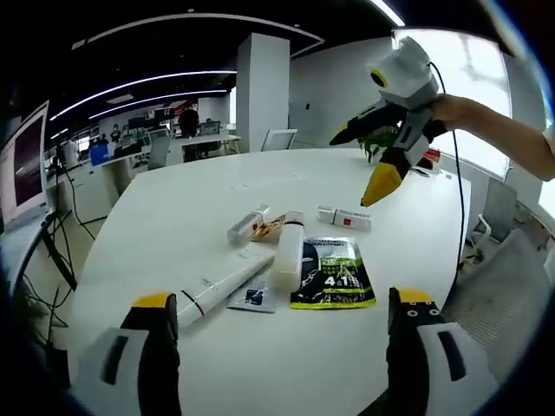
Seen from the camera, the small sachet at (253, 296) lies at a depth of 0.22 m.
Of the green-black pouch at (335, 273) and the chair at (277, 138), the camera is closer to the green-black pouch.
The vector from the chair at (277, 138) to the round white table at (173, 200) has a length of 1.01 m.
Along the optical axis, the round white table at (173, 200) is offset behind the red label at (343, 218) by 0.12 m.
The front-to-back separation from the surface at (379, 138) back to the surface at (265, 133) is 1.95 m.
